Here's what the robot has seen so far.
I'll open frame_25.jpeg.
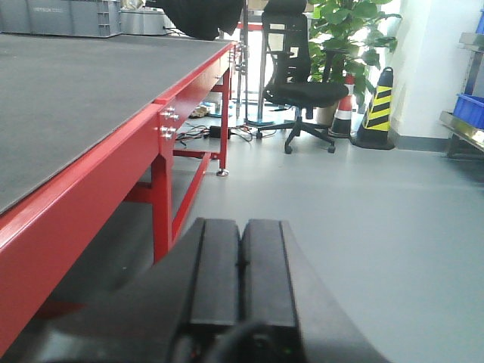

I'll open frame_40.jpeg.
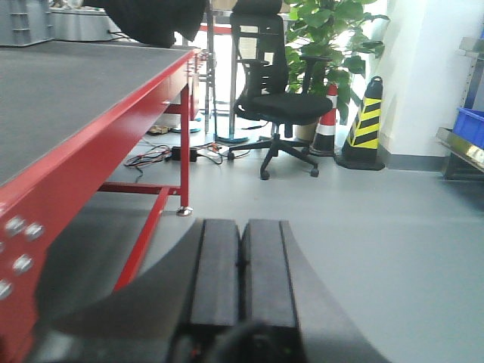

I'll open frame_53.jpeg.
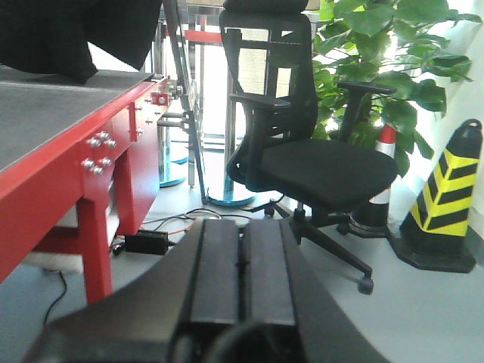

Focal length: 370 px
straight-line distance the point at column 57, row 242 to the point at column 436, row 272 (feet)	5
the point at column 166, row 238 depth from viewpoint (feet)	5
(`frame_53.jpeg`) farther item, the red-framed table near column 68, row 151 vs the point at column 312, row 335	red-framed table near column 68, row 151
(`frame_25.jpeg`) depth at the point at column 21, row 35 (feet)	7
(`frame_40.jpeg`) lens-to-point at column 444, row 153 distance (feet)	9
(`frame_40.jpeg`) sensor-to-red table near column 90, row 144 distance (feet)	2
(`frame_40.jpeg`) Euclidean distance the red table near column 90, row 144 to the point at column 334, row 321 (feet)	2
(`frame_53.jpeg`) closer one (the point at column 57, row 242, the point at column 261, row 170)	point at column 57, row 242
